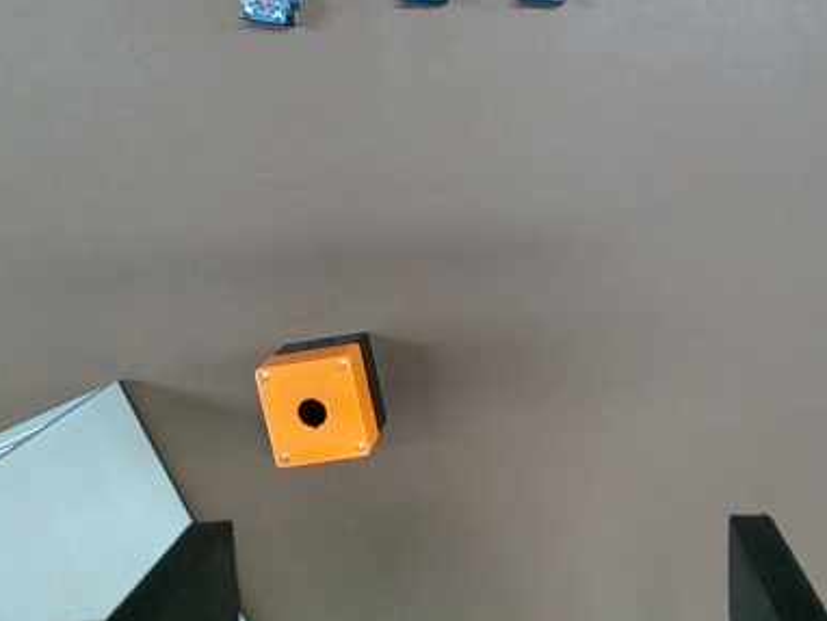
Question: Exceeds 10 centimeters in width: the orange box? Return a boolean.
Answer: False

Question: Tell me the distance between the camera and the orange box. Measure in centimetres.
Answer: 61.0 centimeters

